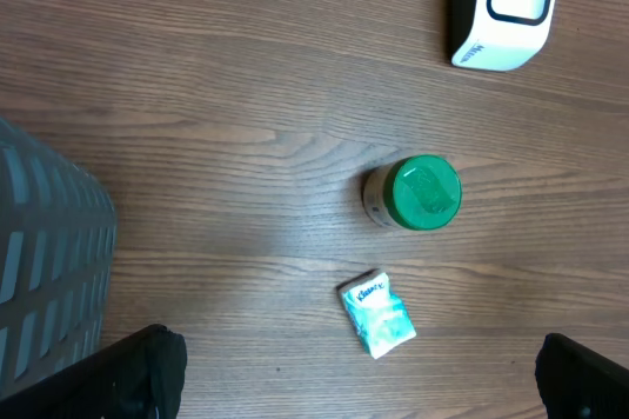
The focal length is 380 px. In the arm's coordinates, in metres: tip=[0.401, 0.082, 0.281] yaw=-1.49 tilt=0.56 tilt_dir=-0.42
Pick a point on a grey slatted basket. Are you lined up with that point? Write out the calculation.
Grey slatted basket: pixel (47, 218)
Spot straight below the gripper: (269, 254)
Offset right in the picture ≈ -0.113 m
Offset up in the picture ≈ 0.032 m
Picture right, in the arm's axes = (cos(yaw), sin(yaw)) = (cos(-1.49), sin(-1.49)) = (0.081, -0.997)
Picture up, in the arm's axes = (-sin(yaw), cos(yaw)) = (0.997, 0.081)
Move = offset right * picture right + offset up * picture up = -0.113 * (0.081, -0.997) + 0.032 * (0.997, 0.081) = (0.023, 0.115) m
Goal = tip + move = (0.401, 0.082) + (0.023, 0.115) = (0.424, 0.197) m
Length of the move = sqrt(0.023^2 + 0.115^2) = 0.117 m
Lined up (within 0.02 m)? 0.117 >= 0.02, so no
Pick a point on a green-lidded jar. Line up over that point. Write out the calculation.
Green-lidded jar: pixel (414, 187)
Spot straight below the gripper: (269, 254)
Offset right in the picture ≈ 0.112 m
Offset up in the picture ≈ 0.061 m
Picture right, in the arm's axes = (cos(yaw), sin(yaw)) = (cos(-1.49), sin(-1.49)) = (0.081, -0.997)
Picture up, in the arm's axes = (-sin(yaw), cos(yaw)) = (0.997, 0.081)
Move = offset right * picture right + offset up * picture up = 0.112 * (0.081, -0.997) + 0.061 * (0.997, 0.081) = (0.070, -0.107) m
Goal = tip + move = (0.401, 0.082) + (0.070, -0.107) = (0.471, -0.025) m
Length of the move = sqrt(0.070^2 + (-0.107)^2) = 0.128 m
Already lined up (within 0.02 m)? 0.128 >= 0.02, so no
